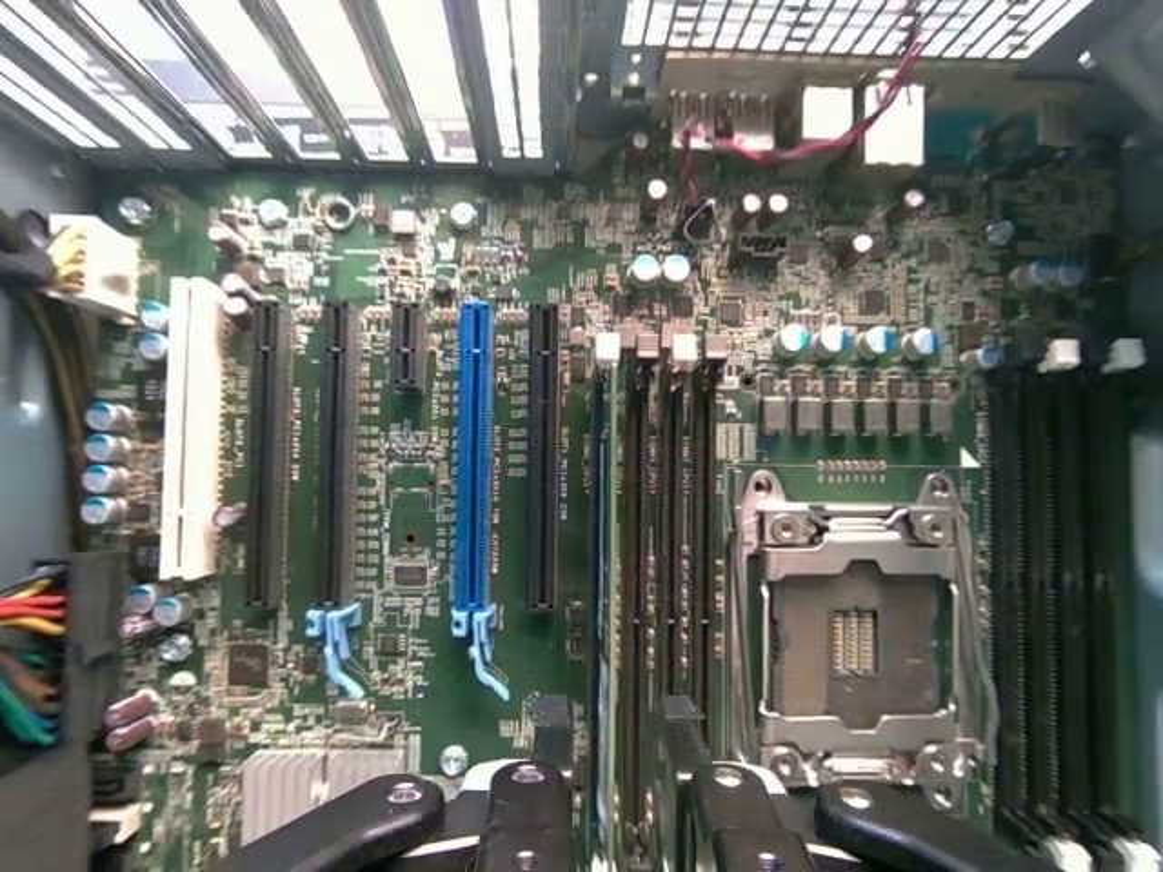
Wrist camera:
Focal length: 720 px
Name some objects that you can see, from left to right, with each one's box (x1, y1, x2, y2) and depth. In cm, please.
- green computer motherboard: [100, 158, 1132, 870], 21.9 cm
- white expansion slot: [160, 278, 225, 580], 20.6 cm
- black expansion slot: [244, 300, 293, 609], 20.9 cm
- black memory slot: [316, 302, 360, 605], 21.0 cm
- black expansion slot: [389, 302, 427, 392], 21.0 cm
- blue expansion slot: [451, 302, 509, 699], 20.6 cm
- black expansion slot: [527, 303, 562, 612], 21.5 cm
- black memory slot: [620, 362, 652, 827], 22.0 cm
- black memory slot: [656, 367, 687, 696], 21.9 cm
- red wire: [680, 2, 925, 202], 19.1 cm
- black memory slot: [689, 362, 721, 741], 21.5 cm
- black memory slot: [989, 371, 1029, 823], 22.5 cm
- black memory slot: [1021, 374, 1059, 808], 22.4 cm
- black memory slot: [1050, 374, 1099, 812], 22.0 cm
- black memory slot: [1083, 376, 1136, 808], 22.6 cm

